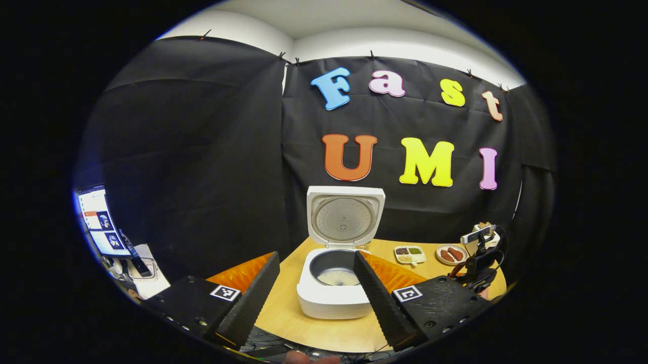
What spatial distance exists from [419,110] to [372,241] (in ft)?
2.857

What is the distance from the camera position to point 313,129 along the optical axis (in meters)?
0.913

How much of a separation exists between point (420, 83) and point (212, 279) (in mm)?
1171

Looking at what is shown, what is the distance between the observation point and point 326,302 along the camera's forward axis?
0.761 feet

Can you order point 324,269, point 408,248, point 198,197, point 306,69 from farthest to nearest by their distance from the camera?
1. point 306,69
2. point 408,248
3. point 198,197
4. point 324,269

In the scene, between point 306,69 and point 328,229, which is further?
point 306,69

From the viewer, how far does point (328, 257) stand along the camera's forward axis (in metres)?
0.480

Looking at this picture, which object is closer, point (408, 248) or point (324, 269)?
point (324, 269)

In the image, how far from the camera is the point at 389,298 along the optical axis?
0.210ft

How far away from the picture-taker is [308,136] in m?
0.924

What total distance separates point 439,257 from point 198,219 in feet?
3.579

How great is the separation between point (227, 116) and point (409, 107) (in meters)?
0.966

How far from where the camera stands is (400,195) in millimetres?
816

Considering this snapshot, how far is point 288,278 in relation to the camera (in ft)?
1.525

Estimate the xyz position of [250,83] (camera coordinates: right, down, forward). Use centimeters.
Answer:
(-40.4, -64.0, 68.2)

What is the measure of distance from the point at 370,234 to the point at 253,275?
0.463 meters

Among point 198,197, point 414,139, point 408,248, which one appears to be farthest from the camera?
point 414,139

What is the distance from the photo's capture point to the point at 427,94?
2.186 ft

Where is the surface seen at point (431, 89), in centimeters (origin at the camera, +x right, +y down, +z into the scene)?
(66.0, -63.9, 64.8)

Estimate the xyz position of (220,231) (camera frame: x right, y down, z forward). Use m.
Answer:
(-0.494, 0.267, 0.639)

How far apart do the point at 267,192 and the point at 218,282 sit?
0.839m

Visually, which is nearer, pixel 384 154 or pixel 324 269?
pixel 324 269

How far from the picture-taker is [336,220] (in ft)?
1.556
